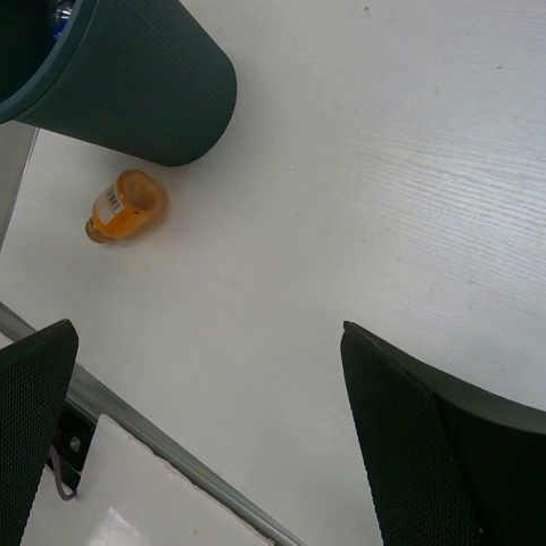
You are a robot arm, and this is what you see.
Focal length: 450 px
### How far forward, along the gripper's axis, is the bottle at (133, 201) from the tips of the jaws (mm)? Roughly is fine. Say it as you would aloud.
Three hundred thirty-two millimetres

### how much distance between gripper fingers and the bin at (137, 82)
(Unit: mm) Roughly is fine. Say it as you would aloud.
Three hundred thirty-six millimetres

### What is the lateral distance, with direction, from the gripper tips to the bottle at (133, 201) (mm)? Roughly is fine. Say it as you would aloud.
One hundred nine millimetres left

